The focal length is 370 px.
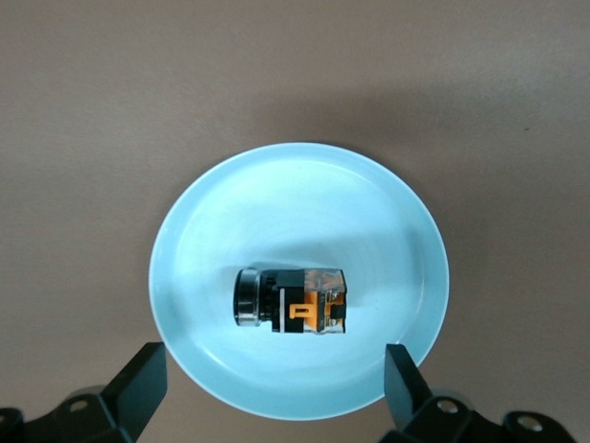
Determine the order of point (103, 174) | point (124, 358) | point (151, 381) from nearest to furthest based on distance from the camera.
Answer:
point (151, 381) < point (103, 174) < point (124, 358)

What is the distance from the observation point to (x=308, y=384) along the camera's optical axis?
0.259 metres

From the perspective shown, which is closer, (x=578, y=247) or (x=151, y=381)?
(x=151, y=381)

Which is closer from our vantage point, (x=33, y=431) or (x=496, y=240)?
(x=33, y=431)

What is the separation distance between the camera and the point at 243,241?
0.237 metres

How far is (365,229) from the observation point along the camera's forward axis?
23.2 cm

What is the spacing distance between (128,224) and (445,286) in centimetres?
20.4

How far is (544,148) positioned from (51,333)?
350 mm

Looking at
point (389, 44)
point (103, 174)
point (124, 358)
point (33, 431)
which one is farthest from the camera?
point (124, 358)

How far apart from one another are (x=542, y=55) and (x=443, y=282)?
14.5cm

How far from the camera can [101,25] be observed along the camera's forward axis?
214 millimetres

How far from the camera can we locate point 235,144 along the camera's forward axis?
0.228 meters

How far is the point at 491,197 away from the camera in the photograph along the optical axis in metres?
0.233

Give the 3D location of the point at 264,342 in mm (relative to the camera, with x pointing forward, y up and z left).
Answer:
(254, -83, 21)

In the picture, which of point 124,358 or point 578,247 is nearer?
point 578,247

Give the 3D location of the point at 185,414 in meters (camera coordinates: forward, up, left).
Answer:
(0.275, -0.144, 0.081)

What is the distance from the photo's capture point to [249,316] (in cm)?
21.6

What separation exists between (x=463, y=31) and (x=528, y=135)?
2.91 inches

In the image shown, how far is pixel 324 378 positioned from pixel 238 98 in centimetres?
19.5

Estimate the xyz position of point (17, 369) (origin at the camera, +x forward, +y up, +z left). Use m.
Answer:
(0.268, -0.107, 0.200)

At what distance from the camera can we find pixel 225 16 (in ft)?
0.695

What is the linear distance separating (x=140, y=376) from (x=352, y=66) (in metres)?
0.190

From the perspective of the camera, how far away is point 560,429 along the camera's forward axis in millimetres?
95
